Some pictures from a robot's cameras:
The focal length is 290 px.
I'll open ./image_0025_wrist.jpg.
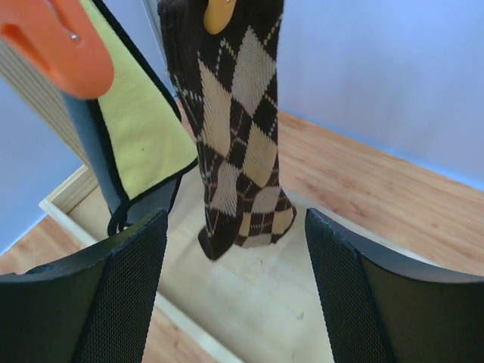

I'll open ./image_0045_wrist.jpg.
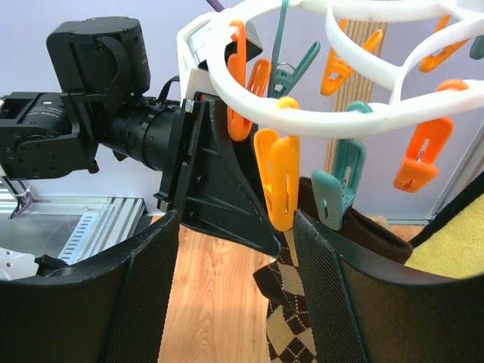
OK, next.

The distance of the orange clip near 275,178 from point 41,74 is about 22 inches.
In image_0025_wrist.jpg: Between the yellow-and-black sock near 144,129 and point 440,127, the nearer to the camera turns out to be the yellow-and-black sock near 144,129.
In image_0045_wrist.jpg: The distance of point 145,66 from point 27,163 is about 5 inches.
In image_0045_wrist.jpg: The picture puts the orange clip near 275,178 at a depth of 6 inches.
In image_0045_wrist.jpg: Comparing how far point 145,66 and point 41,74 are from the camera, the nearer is point 145,66.
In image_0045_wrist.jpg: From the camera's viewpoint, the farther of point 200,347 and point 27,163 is point 200,347.
